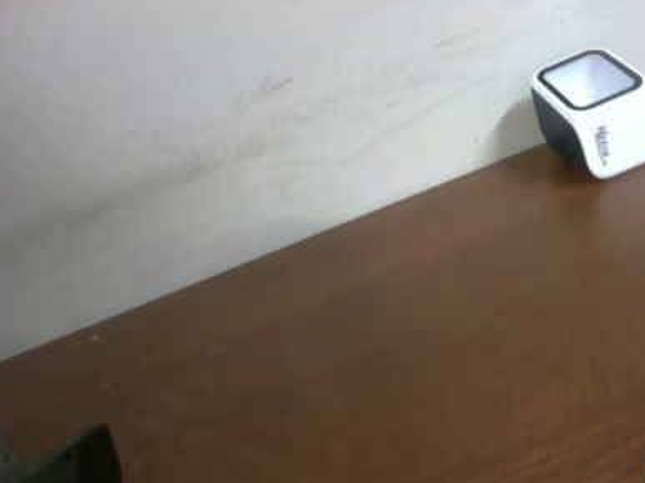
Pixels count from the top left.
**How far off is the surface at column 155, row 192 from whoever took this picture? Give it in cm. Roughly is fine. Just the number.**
64

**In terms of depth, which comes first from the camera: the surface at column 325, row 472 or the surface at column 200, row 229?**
surface at column 325, row 472

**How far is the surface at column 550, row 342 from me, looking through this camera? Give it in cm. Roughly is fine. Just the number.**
34

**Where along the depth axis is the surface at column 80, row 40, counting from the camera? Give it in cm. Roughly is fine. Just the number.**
57

